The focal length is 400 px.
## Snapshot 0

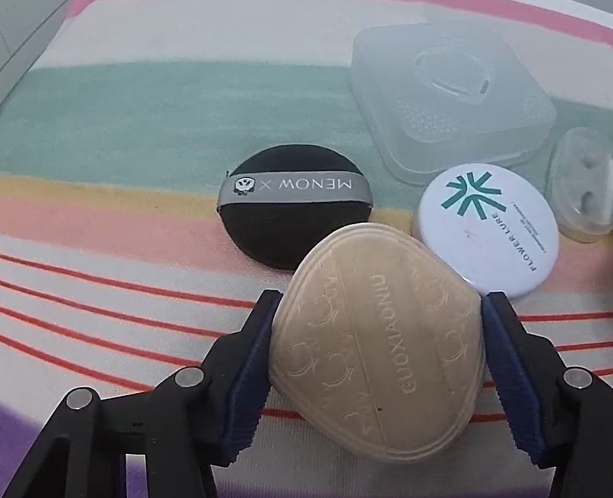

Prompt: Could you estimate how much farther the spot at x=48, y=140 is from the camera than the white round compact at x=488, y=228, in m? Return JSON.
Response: {"estimate_m": 0.048}

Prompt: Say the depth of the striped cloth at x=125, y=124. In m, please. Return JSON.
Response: {"estimate_m": 0.180}

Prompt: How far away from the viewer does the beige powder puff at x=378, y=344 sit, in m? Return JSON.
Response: {"estimate_m": 0.106}

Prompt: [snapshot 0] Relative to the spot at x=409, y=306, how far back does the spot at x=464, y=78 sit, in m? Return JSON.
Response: {"estimate_m": 0.044}

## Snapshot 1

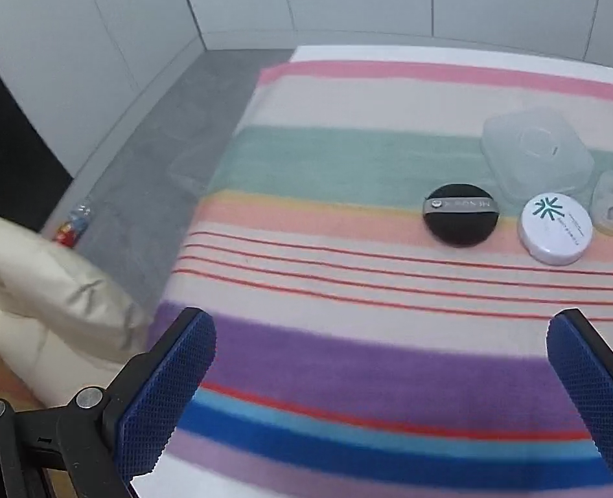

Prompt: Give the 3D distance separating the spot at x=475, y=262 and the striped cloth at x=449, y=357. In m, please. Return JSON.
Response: {"estimate_m": 0.072}

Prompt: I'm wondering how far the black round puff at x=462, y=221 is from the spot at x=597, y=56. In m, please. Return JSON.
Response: {"estimate_m": 1.048}

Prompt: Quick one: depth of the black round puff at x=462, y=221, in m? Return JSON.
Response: {"estimate_m": 0.266}

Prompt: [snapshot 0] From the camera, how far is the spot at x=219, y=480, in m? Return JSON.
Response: {"estimate_m": 0.114}

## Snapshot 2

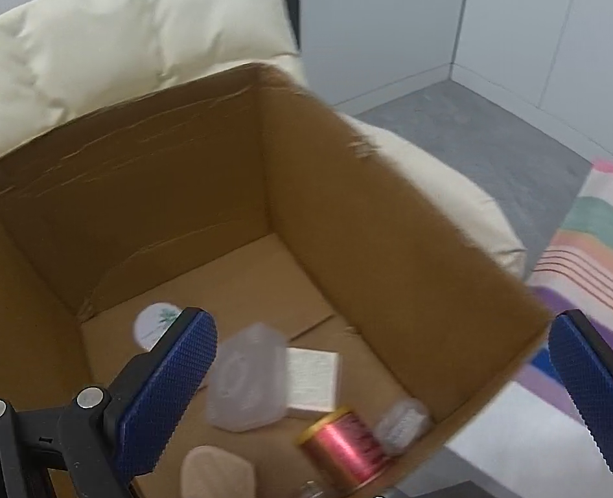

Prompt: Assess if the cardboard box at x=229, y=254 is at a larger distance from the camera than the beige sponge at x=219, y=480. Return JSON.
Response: {"estimate": true}

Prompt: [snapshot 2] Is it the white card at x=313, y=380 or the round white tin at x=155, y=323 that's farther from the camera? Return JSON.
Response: {"estimate": "round white tin"}

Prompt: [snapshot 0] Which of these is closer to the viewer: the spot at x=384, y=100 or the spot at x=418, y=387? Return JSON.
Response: {"estimate": "spot at x=418, y=387"}

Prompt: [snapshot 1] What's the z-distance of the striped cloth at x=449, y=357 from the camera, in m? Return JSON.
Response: {"estimate_m": 0.234}

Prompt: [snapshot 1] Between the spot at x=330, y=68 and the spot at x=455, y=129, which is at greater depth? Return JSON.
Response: {"estimate": "spot at x=330, y=68"}

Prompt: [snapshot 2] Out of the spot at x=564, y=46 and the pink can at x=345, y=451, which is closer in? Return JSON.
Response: {"estimate": "pink can at x=345, y=451"}

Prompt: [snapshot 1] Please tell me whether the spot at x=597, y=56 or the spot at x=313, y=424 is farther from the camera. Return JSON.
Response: {"estimate": "spot at x=597, y=56"}

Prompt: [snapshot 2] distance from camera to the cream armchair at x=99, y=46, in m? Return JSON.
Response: {"estimate_m": 0.382}

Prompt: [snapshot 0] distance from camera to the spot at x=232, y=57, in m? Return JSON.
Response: {"estimate_m": 0.197}

